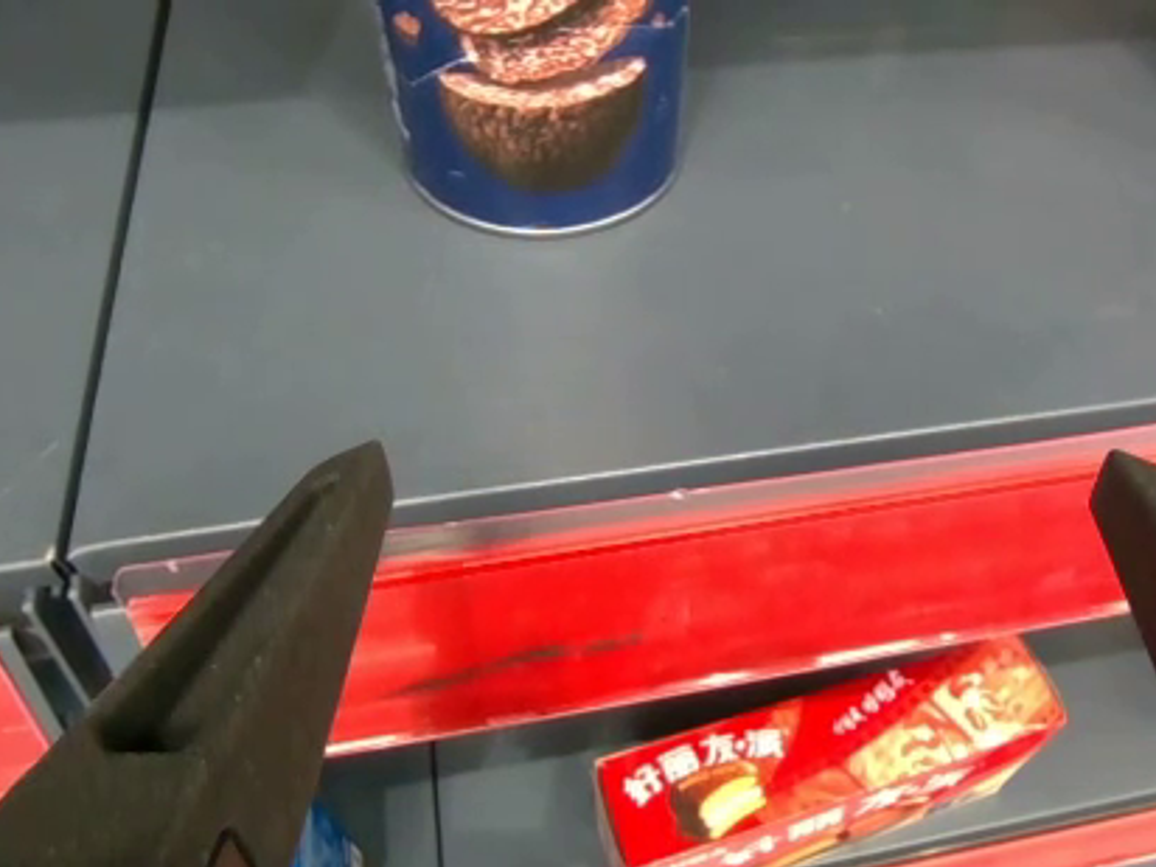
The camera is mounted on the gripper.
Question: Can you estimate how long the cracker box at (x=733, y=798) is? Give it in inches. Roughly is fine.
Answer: around 9 in

